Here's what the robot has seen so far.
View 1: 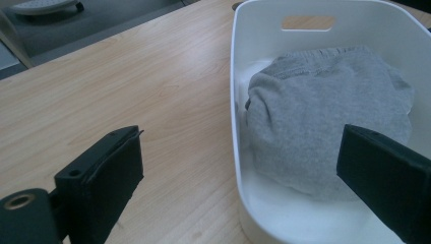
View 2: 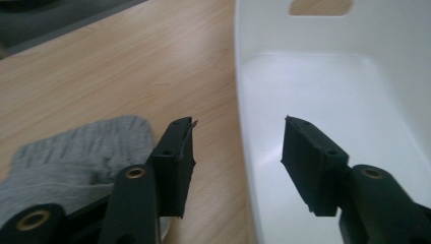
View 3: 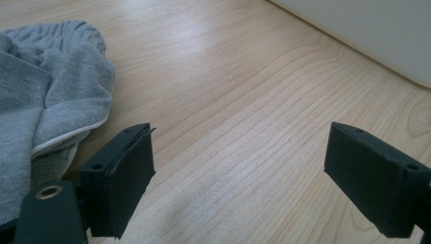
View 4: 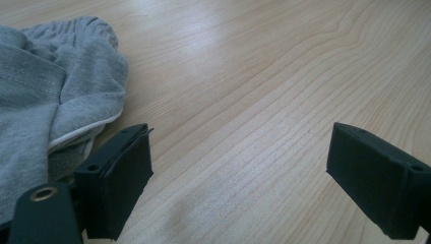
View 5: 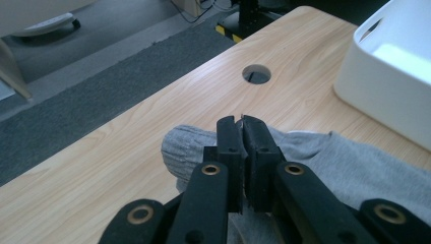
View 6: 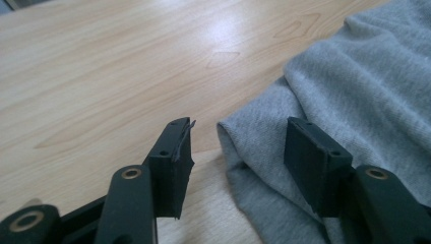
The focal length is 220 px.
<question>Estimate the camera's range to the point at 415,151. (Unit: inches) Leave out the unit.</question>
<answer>3.7</answer>
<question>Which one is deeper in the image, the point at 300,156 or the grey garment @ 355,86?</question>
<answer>grey garment @ 355,86</answer>
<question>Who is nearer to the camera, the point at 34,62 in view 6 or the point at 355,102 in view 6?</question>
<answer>point at 355,102 in view 6</answer>
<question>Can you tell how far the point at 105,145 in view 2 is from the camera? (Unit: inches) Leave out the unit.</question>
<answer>6.9</answer>
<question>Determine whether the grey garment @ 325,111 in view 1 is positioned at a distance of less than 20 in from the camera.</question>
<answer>yes</answer>
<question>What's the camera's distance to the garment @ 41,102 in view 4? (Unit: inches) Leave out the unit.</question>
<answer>5.0</answer>
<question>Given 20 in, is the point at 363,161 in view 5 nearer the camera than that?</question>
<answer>yes</answer>
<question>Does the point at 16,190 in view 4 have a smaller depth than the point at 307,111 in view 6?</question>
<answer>yes</answer>
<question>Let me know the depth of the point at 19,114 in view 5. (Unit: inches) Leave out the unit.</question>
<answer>44.5</answer>
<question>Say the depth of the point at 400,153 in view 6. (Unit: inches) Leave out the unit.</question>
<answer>3.8</answer>
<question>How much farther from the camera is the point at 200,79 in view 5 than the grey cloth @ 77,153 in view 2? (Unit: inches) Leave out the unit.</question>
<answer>8.4</answer>
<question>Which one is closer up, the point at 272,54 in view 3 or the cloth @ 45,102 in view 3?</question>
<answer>cloth @ 45,102 in view 3</answer>
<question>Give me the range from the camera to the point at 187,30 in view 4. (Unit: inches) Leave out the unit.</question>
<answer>9.3</answer>
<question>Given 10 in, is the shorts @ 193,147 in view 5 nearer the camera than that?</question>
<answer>yes</answer>
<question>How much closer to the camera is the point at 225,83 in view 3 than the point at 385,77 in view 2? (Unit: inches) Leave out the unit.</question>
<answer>2.8</answer>
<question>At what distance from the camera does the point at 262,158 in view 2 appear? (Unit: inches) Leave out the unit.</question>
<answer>8.6</answer>
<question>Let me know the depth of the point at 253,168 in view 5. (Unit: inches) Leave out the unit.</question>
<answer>3.3</answer>
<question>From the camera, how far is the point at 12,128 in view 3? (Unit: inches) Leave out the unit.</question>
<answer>4.1</answer>
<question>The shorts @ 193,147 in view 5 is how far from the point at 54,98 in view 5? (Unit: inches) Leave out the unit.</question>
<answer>53.1</answer>
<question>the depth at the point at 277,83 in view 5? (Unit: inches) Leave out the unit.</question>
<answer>14.3</answer>
